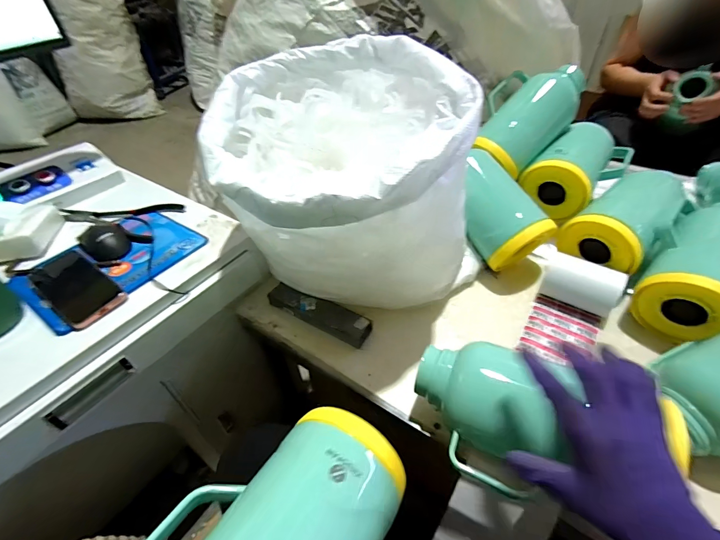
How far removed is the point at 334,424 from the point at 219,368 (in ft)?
1.403

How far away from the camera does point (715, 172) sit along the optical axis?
27.52 inches

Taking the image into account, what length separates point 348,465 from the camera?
1.036 feet

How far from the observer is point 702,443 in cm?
40.1

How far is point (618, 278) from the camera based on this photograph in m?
0.573

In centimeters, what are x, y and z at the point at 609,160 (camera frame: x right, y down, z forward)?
(52.5, -23.0, 74.0)

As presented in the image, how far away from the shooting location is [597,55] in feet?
6.687

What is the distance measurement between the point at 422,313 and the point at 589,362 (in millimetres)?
324

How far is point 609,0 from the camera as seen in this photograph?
72.98 inches

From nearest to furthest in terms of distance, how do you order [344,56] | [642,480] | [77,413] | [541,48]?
[642,480]
[77,413]
[344,56]
[541,48]

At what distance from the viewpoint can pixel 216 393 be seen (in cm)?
71.5

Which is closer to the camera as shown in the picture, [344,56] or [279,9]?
[344,56]

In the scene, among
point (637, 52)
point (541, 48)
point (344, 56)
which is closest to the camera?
point (344, 56)

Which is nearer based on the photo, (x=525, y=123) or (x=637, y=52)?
(x=525, y=123)

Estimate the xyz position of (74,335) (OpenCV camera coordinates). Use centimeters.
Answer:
(-39.0, 9.0, 48.1)

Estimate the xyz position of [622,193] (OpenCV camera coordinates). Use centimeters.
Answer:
(48.3, -14.1, 64.9)

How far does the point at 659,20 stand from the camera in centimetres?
103.8

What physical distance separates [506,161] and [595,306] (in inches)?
12.06

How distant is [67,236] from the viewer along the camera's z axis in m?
0.670

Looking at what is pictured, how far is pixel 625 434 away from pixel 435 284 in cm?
36.2

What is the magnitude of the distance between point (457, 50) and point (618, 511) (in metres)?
0.786

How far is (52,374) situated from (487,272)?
685 mm

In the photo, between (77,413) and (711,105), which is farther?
(711,105)
